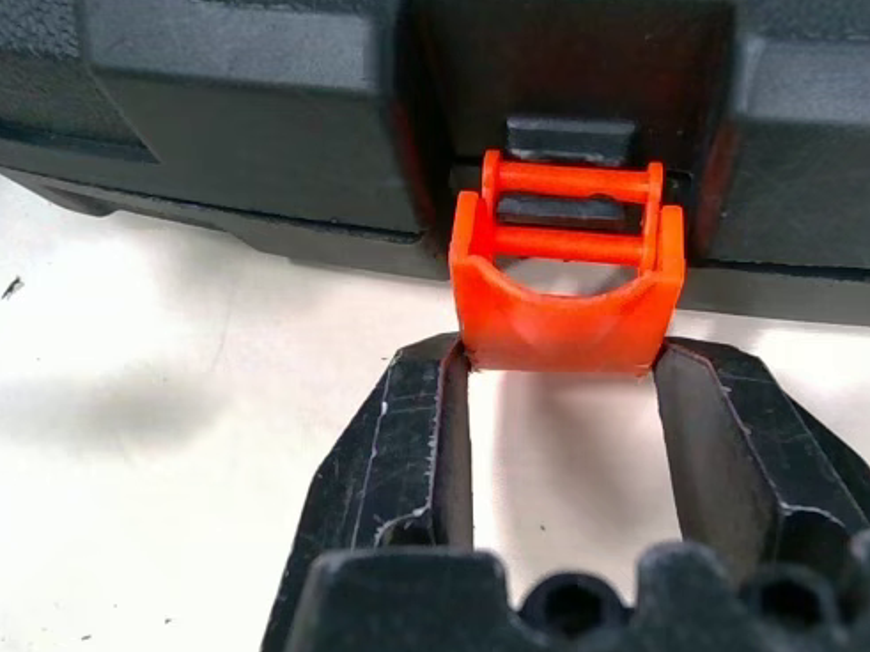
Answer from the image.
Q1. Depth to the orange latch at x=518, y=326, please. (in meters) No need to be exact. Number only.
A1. 0.10

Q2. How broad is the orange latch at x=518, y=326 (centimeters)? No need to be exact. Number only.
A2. 3

